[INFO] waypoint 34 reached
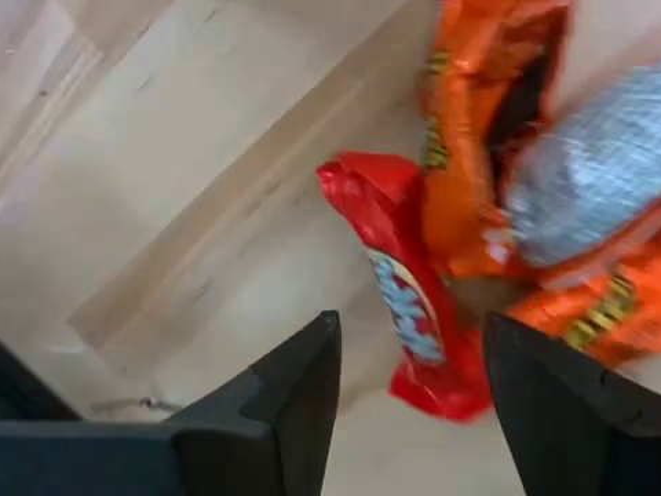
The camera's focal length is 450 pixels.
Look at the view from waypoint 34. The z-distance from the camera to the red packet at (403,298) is 0.12m.
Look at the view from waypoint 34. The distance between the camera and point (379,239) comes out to 0.12m.
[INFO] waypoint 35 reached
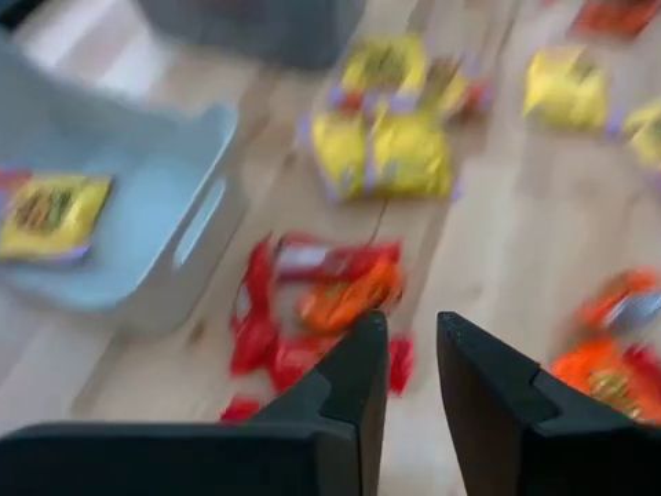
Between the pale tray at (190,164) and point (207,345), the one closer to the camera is point (207,345).
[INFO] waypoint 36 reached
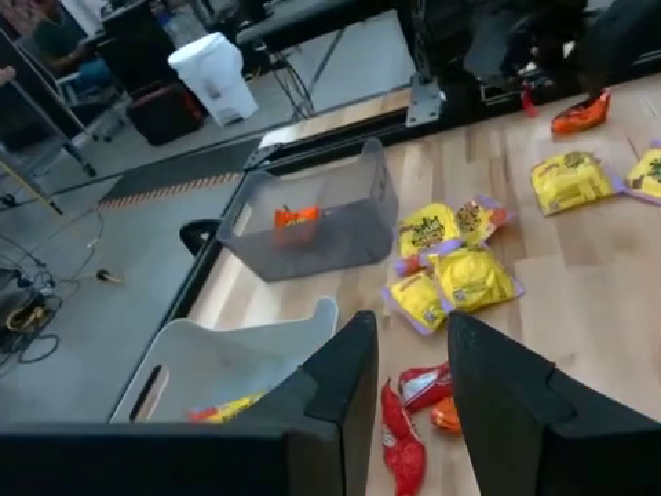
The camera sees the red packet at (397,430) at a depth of 0.33m.
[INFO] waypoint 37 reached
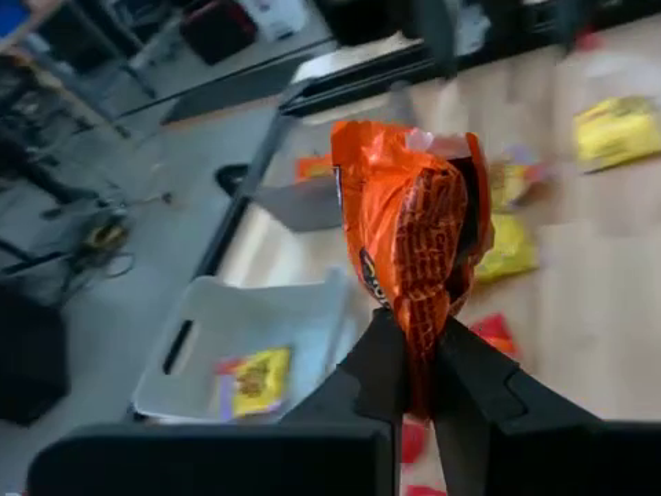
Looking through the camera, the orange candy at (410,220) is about 0.08m away.
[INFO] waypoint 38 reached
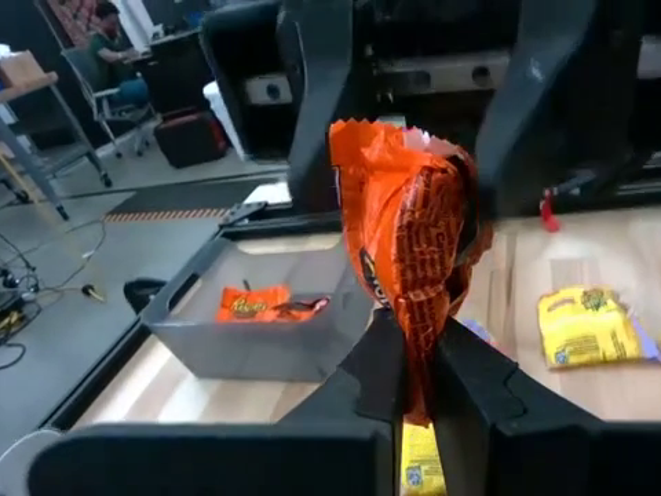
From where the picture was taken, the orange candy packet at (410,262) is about 0.08m away.
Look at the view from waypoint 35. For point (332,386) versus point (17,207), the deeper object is point (17,207).
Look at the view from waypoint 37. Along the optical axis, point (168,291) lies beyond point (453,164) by 2.19m.
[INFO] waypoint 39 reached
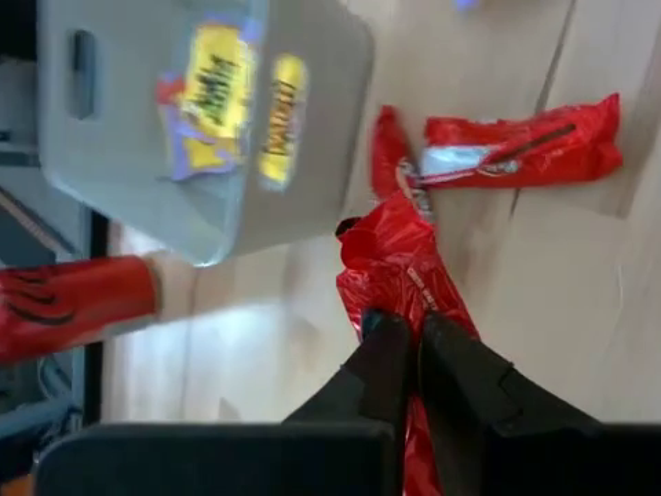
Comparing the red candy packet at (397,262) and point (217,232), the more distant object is point (217,232).
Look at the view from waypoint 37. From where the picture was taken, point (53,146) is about 4.25m away.
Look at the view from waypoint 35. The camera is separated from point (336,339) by 0.27m.
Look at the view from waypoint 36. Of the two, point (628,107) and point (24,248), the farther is point (24,248).
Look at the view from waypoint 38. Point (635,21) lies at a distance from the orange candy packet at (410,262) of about 0.09m.
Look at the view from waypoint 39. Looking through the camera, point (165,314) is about 0.39m away.
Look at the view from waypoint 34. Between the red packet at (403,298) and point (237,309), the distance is 0.07m.
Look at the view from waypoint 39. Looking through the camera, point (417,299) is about 0.11m away.
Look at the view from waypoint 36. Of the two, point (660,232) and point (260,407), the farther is point (660,232).
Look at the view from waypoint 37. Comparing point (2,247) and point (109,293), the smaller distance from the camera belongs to point (109,293).
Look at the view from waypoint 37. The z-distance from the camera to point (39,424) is 2.16m.
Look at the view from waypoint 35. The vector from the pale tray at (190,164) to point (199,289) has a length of 0.10m.
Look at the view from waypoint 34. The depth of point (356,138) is 0.14m.
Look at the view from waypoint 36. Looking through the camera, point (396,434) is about 0.33m away.
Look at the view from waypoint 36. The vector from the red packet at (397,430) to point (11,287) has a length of 3.46m.
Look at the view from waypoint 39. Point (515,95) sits 0.19m from the camera.
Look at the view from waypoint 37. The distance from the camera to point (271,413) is 0.41m.
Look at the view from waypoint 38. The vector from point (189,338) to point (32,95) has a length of 4.46m.
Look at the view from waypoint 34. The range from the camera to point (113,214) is 0.16m.
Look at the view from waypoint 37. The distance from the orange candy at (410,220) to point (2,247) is 3.58m.
